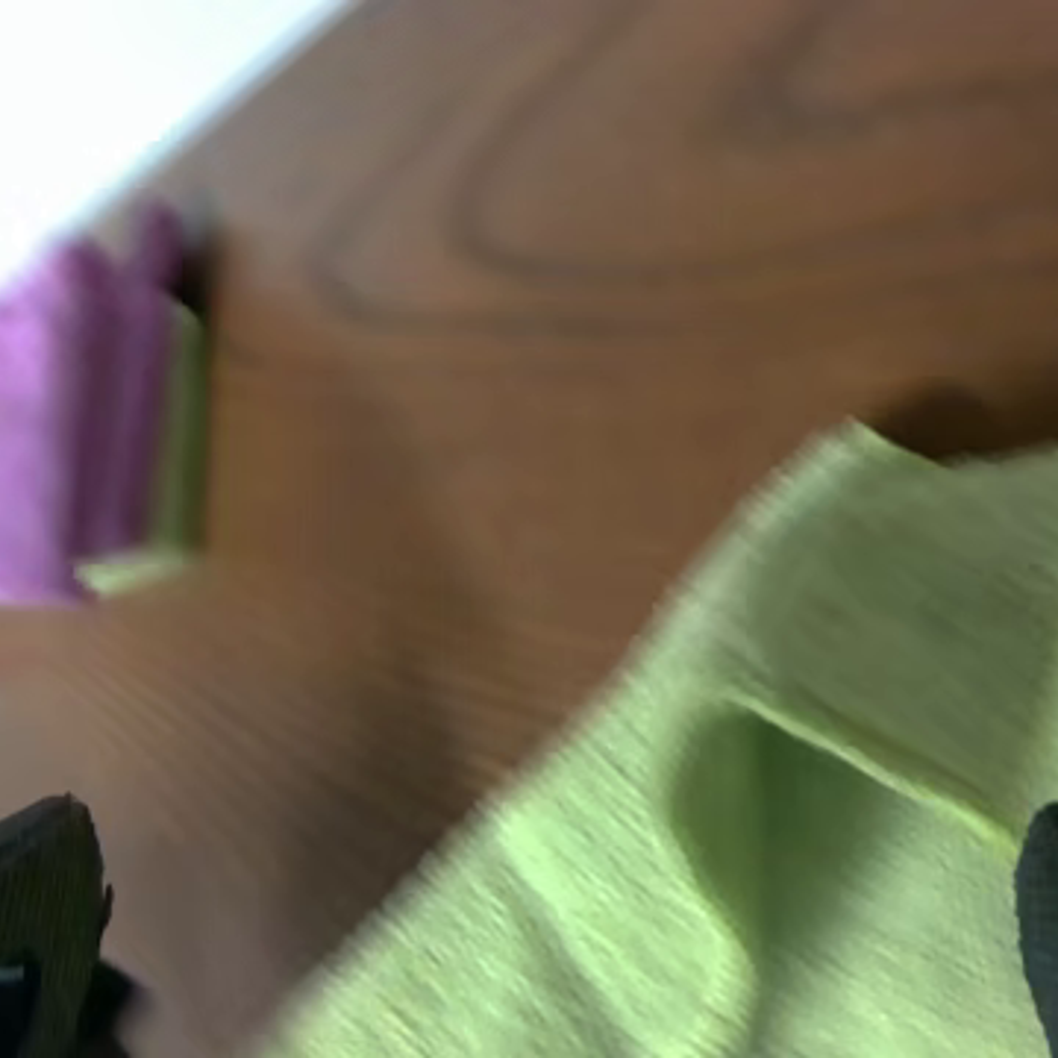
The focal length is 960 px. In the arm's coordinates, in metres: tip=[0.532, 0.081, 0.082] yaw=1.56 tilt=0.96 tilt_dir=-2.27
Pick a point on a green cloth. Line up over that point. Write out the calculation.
Green cloth: pixel (959, 645)
Where the gripper would land: (890, 802)
Gap right in the image ≈ 0.007 m
Gap up in the image ≈ 0.023 m
Image right, in the arm's axes = (cos(yaw), sin(yaw)) = (cos(1.56), sin(1.56)) = (0.011, 1.000)
Image up, in the arm's axes = (-sin(yaw), cos(yaw)) = (-1.000, 0.011)
Move = gap right · image right + gap up · image up = 0.007 · (0.011, 1.000) + 0.023 · (-1.000, 0.011) = (-0.023, 0.007) m
Target = tip + move = (0.532, 0.081) + (-0.023, 0.007) = (0.509, 0.088) m
Distance to move = √((-0.023)² + 0.007²) = 0.024 m
Lined up already (within 0.02 m)? 0.024 ≥ 0.02, so no
